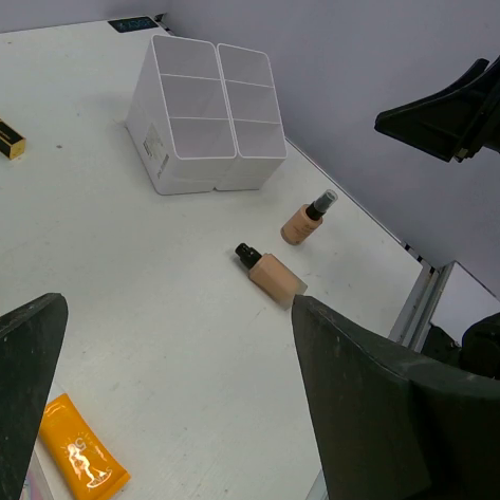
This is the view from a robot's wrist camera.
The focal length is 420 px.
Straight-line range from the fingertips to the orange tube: 9.8 inches.
